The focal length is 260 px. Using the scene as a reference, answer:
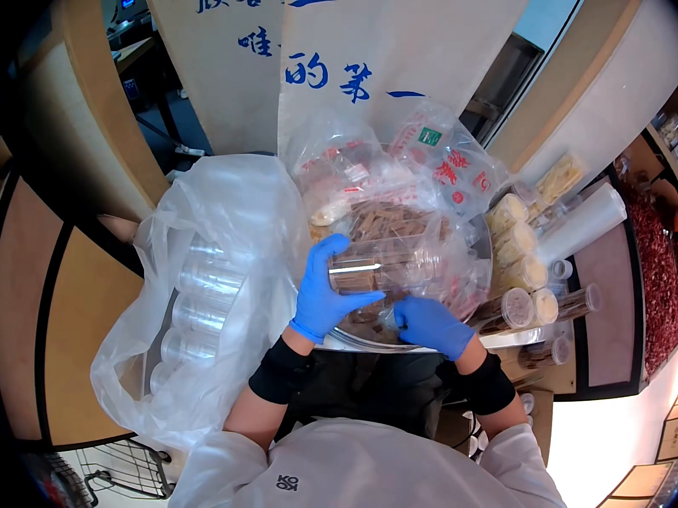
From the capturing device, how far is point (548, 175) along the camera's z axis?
0.455m

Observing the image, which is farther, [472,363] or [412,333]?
[412,333]

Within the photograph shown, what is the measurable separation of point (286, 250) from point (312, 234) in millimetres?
166

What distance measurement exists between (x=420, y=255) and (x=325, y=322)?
208 mm

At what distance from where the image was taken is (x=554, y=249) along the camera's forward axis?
1.791 ft

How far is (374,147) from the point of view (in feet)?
1.805

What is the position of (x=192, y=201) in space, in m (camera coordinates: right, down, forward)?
(-0.218, -0.076, 0.337)

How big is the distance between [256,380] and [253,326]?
8.9 centimetres

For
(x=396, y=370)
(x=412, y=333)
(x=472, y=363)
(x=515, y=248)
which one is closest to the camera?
(x=472, y=363)

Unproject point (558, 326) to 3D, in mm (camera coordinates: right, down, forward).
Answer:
(608, 207, 514)

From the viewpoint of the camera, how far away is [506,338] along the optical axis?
0.496 meters

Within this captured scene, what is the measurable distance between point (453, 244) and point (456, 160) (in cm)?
18.0

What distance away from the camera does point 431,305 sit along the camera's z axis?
39.6 cm

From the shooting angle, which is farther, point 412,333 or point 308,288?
point 412,333

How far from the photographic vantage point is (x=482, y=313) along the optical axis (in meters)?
0.455

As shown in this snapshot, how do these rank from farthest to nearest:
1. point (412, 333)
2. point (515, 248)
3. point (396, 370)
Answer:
1. point (396, 370)
2. point (515, 248)
3. point (412, 333)

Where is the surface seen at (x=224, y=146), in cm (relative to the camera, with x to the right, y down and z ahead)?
(-52.9, -48.5, 103.6)

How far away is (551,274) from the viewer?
0.574 meters

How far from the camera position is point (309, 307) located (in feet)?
1.157

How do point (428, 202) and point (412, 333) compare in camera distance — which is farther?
point (428, 202)

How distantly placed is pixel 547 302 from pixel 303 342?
0.458 m

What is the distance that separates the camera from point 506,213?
1.564 feet

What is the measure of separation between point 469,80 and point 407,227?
41.6 cm
